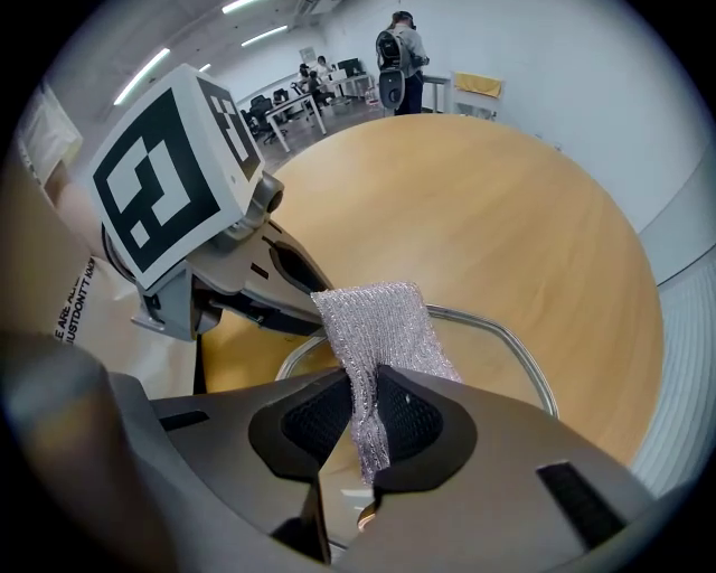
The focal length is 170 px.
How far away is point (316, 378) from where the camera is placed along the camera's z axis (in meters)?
0.083

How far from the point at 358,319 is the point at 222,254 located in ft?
0.275

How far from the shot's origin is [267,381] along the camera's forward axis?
183 mm

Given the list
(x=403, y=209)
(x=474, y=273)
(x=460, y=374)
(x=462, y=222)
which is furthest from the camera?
(x=403, y=209)

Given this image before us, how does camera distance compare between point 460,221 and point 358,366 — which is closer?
point 358,366

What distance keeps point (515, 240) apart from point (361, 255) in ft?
0.701

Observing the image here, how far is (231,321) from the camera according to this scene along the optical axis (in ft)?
0.771

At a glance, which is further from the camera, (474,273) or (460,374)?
(474,273)

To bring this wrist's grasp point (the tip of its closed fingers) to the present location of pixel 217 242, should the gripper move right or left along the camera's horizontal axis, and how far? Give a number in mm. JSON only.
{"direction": "left", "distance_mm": 66}

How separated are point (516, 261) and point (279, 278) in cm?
25.7

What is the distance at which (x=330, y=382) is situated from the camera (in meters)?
0.081

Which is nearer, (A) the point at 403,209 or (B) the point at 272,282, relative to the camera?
(B) the point at 272,282

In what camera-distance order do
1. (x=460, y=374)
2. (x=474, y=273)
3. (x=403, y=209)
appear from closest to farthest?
(x=460, y=374), (x=474, y=273), (x=403, y=209)

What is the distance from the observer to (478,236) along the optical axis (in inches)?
7.72

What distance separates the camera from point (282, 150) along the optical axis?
8.409ft

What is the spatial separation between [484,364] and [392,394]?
11.8 centimetres

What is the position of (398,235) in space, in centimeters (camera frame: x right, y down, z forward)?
(4.7, -6.5, 22.3)

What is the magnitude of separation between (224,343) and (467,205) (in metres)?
0.440

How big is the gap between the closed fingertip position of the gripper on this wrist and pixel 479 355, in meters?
0.129

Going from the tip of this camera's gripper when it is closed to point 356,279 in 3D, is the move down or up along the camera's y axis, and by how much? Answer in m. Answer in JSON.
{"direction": "up", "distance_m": 0.058}

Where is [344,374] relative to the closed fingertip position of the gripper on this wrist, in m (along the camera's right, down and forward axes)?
(-0.005, 0.000, -0.014)

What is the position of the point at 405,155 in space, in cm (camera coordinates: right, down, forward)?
(8.9, -27.5, 30.7)

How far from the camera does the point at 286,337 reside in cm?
20.1

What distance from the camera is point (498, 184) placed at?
0.226 meters

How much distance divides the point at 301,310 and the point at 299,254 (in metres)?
0.063

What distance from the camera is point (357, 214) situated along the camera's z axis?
0.259 meters

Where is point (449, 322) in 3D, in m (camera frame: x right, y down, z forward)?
(0.088, 0.041, 0.162)
